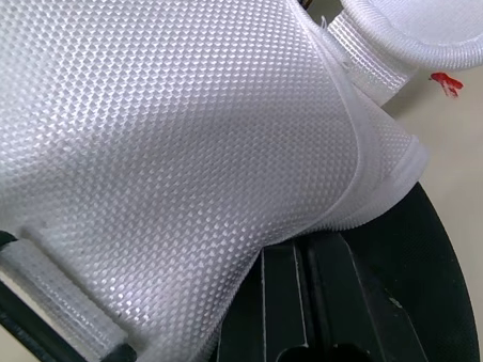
What is the real-world size of the labelled strap near (88, 328) at its longest? Report lengths in centimetres. Reply in plain English. It comes to about 2.4 centimeters.
